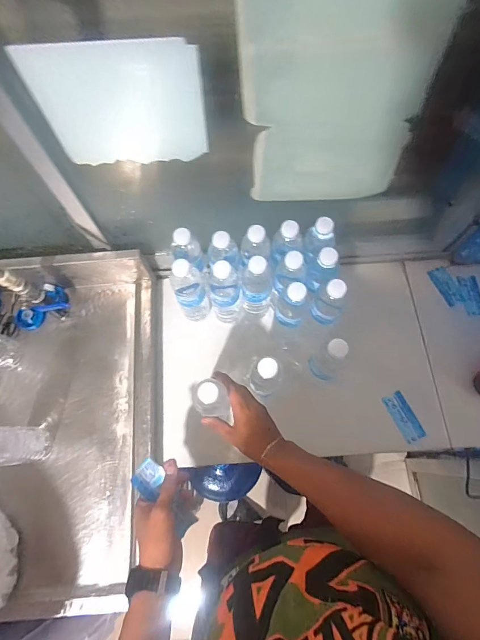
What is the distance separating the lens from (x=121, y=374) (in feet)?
2.366

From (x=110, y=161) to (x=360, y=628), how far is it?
0.620 m

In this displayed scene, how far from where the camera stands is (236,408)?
575mm

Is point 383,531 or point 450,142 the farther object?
point 450,142

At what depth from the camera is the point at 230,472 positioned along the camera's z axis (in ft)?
3.590

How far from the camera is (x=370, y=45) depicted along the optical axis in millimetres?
390

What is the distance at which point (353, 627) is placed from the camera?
0.937 feet

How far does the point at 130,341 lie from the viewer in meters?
0.745

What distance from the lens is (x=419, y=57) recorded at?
1.333 feet

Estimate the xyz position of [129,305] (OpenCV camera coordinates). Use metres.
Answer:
(-0.241, -0.032, 0.766)

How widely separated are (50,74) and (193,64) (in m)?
0.169

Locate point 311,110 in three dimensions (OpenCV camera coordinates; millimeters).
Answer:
(97, -283, 475)

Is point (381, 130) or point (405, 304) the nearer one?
point (381, 130)

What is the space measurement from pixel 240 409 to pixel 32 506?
17.73 inches

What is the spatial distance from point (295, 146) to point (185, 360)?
18.49 inches

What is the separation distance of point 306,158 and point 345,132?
66 millimetres

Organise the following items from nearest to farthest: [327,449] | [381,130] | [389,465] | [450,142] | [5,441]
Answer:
[381,130]
[5,441]
[327,449]
[450,142]
[389,465]

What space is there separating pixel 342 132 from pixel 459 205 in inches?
14.49

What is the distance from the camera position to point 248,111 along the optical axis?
1.511 feet

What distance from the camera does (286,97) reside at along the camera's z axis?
45.3 cm

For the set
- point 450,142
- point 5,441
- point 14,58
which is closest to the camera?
point 14,58

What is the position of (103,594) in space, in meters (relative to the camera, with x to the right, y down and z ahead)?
(-0.230, 0.462, 0.592)
